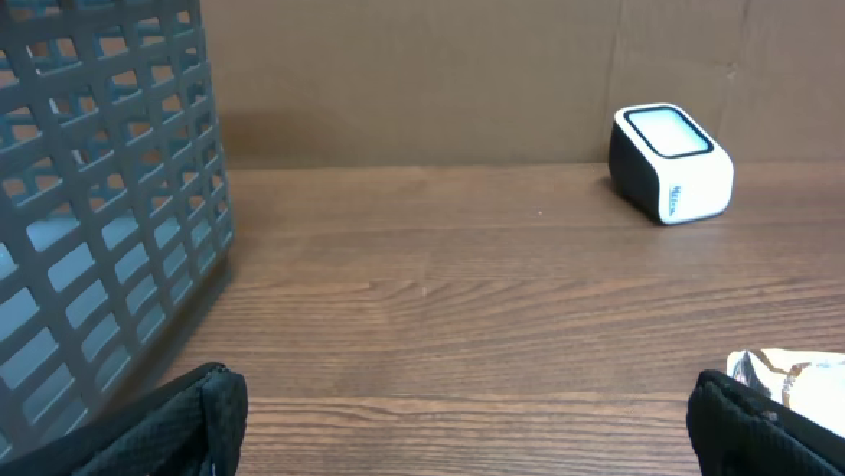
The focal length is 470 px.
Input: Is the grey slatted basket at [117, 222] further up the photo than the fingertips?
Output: Yes.
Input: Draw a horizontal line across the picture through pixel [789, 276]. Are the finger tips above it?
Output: No.
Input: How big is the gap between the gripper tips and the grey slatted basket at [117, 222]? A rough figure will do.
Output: Close to 10 inches.
